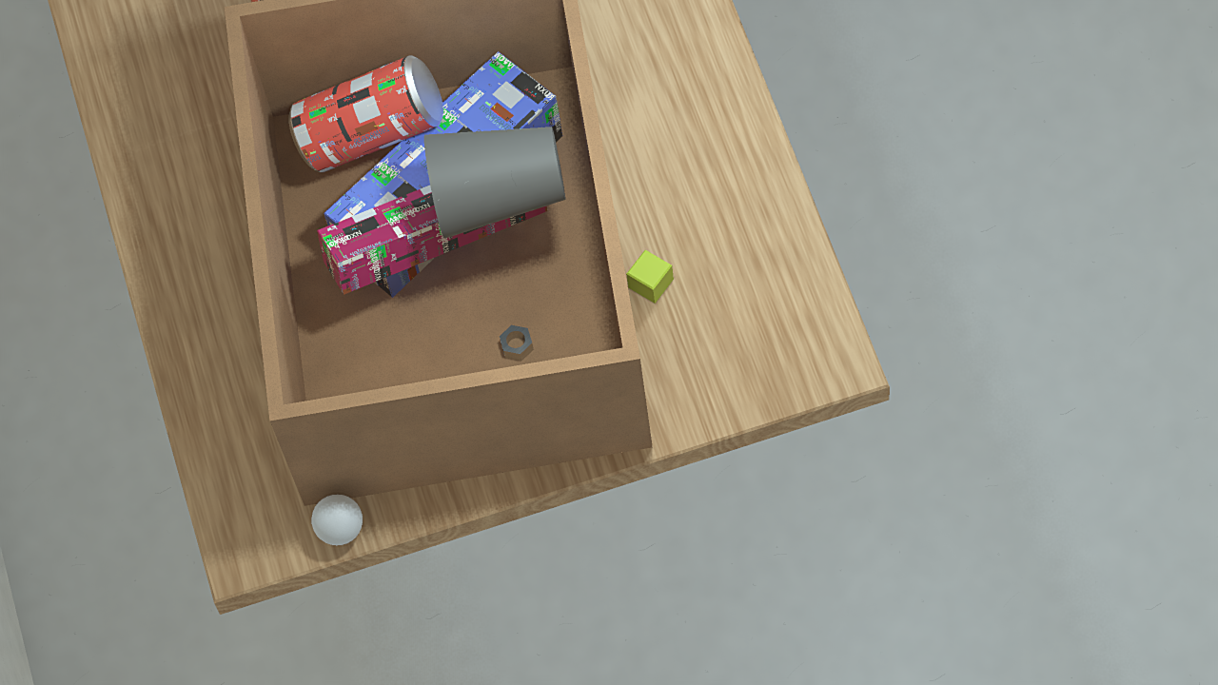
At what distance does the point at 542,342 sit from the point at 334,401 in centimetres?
26.0

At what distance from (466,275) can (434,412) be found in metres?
0.237

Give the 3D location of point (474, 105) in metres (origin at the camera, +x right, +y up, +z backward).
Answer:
(-0.118, 0.208, -2.600)

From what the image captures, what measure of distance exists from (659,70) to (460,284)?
0.913 feet

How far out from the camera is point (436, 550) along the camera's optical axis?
11.482 ft

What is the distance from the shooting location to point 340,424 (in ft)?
7.847

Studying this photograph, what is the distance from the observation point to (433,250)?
2527 mm

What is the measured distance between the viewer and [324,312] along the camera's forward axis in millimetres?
2597

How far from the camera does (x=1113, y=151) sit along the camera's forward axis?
12.063ft

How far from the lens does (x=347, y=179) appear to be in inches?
104.59

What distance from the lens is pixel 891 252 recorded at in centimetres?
363.5

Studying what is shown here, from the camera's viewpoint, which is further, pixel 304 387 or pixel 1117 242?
pixel 1117 242

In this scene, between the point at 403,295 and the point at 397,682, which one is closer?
the point at 403,295

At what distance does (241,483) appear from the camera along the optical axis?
99.67 inches

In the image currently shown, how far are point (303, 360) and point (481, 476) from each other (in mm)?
195

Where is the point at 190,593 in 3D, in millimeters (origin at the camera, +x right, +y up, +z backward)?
(-493, -296, -3497)

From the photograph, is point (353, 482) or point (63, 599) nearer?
point (353, 482)
